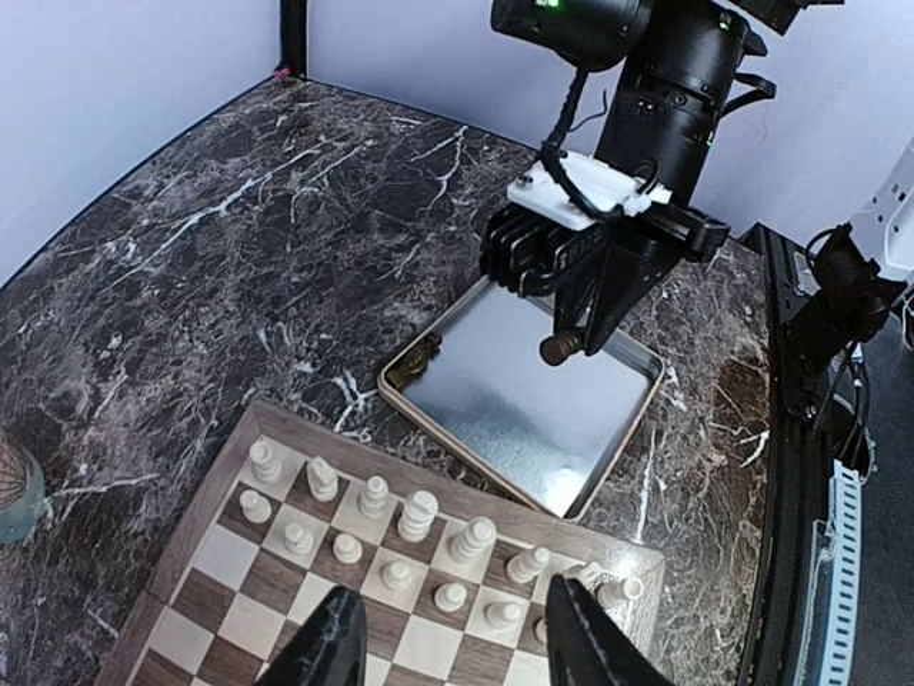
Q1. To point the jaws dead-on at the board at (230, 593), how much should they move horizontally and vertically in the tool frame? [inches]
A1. 4.8 to the left / 5.1 down

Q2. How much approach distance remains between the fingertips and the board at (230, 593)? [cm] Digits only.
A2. 9.0

